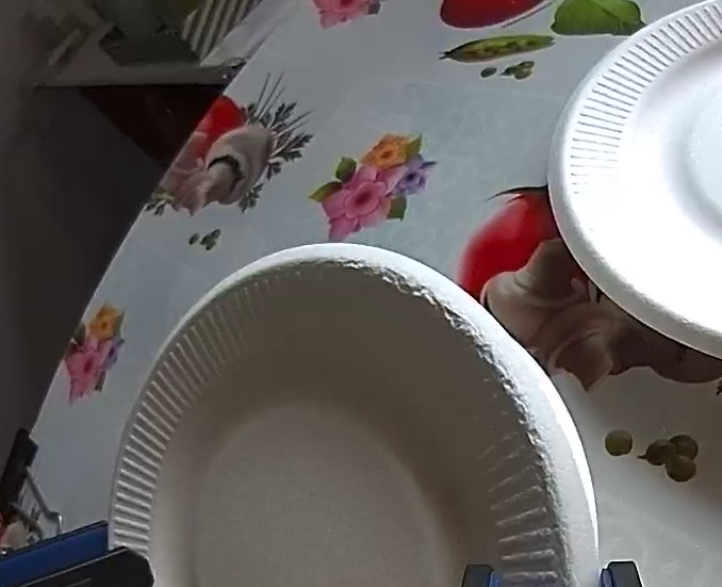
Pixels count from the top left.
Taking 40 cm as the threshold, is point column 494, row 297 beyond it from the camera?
nope

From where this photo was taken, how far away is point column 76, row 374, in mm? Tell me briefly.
The distance from the camera to point column 76, row 374 is 348 mm.

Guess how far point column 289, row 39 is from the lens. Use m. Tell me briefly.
The range from the camera to point column 289, row 39 is 0.379 m.

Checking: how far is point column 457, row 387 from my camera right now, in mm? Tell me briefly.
Seen from the camera, point column 457, row 387 lies at a depth of 141 mm.

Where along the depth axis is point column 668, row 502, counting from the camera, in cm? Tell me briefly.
Measured from the camera, point column 668, row 502 is 14.4 cm away.

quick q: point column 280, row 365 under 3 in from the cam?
nope

